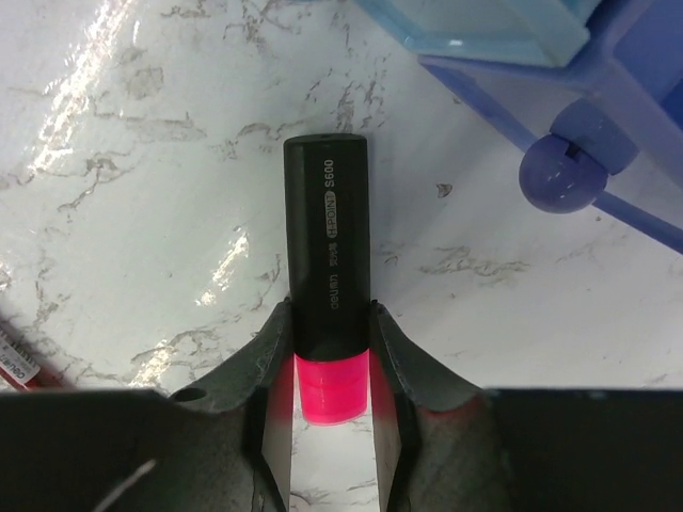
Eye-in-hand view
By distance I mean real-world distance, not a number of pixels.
(1) I'd like to know the distance between the spot at <307, 200> and the spot at <421, 384>. Use a full sentence.
Solution: The segment joining the spot at <307, 200> and the spot at <421, 384> has a length of 6 cm.
(2) From this vantage point, how far off is the spot at <435, 205>? Use a full sentence.
Solution: The distance from the camera to the spot at <435, 205> is 14 cm.
(3) Say the depth of the spot at <536, 342>. Use a full sentence.
Solution: The spot at <536, 342> sits 17 cm from the camera.
(4) How far is the spot at <342, 22> from where the picture was taken? Use a full sentence.
Solution: As far as I can tell, the spot at <342, 22> is 11 cm from the camera.
(5) How far from the camera would you say the spot at <307, 200> is? Use a full sentence.
Solution: The spot at <307, 200> is at a depth of 12 cm.
(6) Tell me which of the spot at <112, 83> and the spot at <519, 467> sits nearer to the lens. Use a full sentence.
Solution: Of the spot at <112, 83> and the spot at <519, 467>, the camera is closer to the spot at <519, 467>.
